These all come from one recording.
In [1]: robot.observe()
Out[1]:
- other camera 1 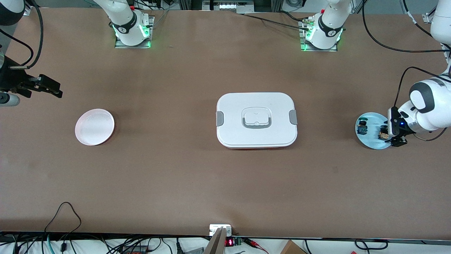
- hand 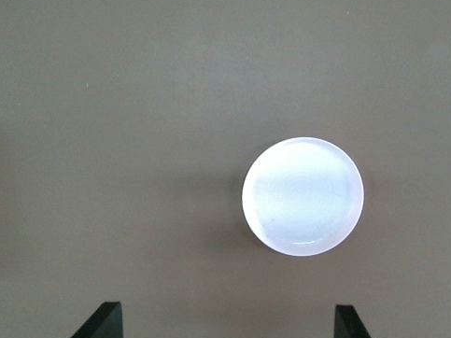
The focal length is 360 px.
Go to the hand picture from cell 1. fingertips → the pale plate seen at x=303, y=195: 414mm
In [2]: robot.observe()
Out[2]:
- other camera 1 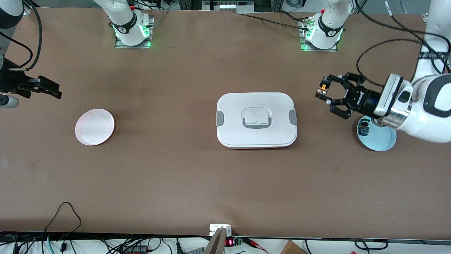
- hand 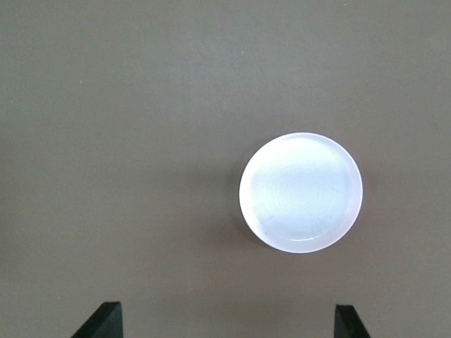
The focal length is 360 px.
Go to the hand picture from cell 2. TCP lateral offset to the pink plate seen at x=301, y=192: 85mm right
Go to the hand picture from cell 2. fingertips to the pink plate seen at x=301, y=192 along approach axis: 397mm
